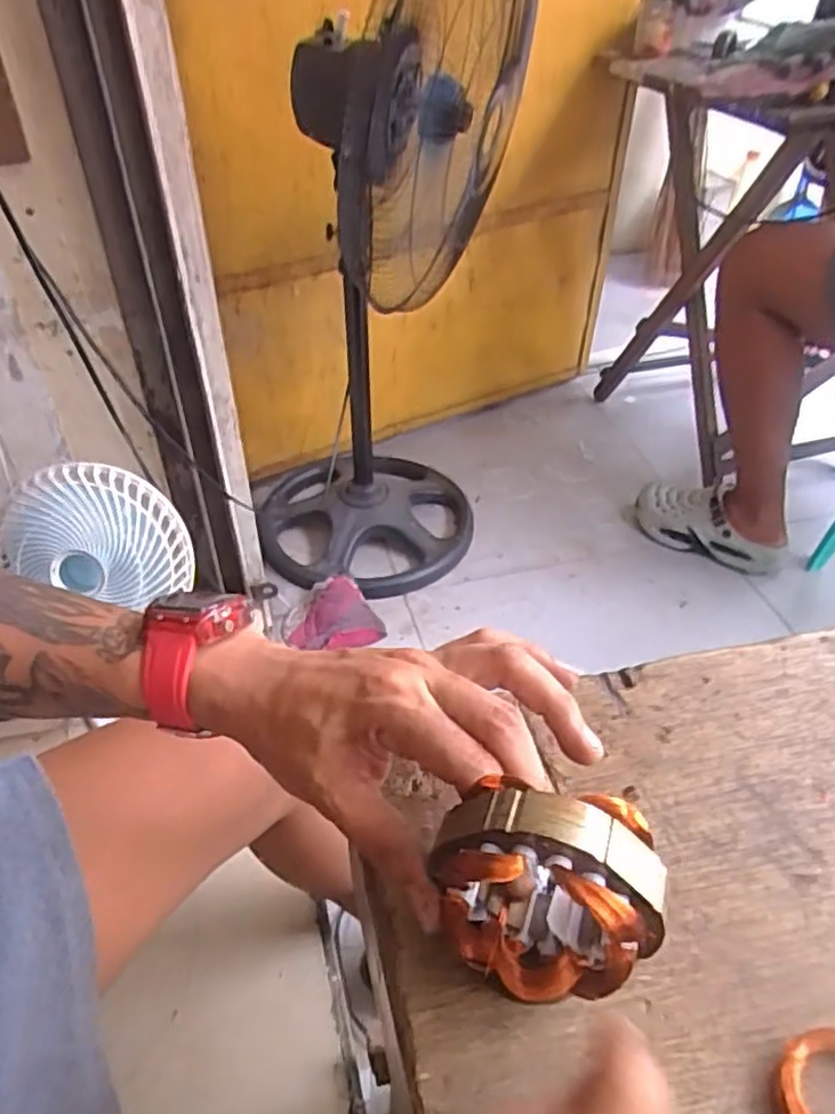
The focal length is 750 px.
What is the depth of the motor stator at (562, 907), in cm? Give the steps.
Endpoints: (429, 877), (667, 877)
True span ~ 7.7 cm
Span in pixels = 667 - 429 = 238 px
Depth = focal length * true span / span in pixels = 750 * 7.7 / 238 = 24.3 cm
